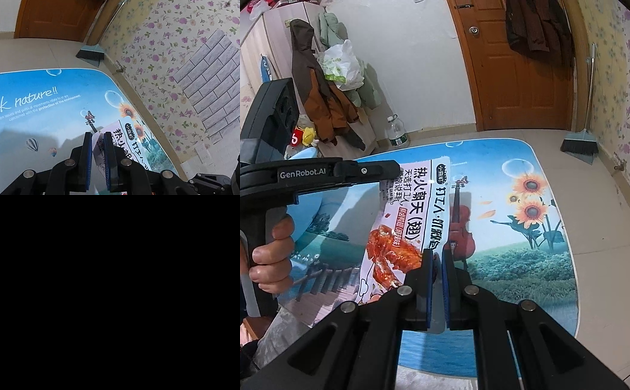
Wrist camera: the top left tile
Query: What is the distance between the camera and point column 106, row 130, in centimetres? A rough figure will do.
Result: About 14 centimetres.
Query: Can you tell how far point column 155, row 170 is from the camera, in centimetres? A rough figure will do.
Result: The depth is 22 centimetres.
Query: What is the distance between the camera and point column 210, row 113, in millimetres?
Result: Close to 877 millimetres.
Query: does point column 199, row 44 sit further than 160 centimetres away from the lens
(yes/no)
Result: No.
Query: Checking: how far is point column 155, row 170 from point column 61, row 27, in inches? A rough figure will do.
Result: Around 63 inches, point to point.
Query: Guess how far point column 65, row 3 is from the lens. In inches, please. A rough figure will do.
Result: 42 inches from the camera.
